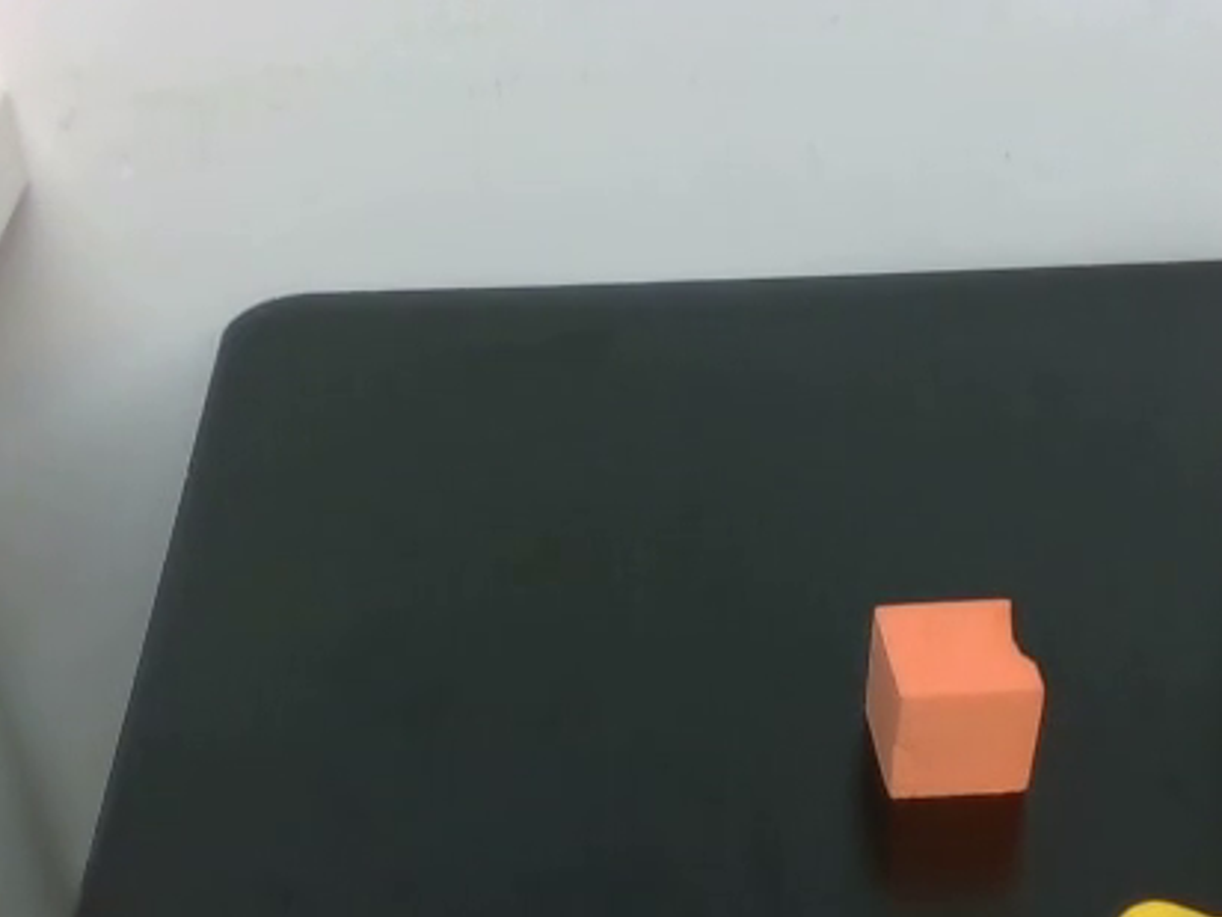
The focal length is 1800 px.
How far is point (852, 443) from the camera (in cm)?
58.5
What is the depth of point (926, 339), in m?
0.635
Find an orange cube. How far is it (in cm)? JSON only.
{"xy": [953, 698], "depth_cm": 44.4}
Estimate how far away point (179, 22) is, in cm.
60.3
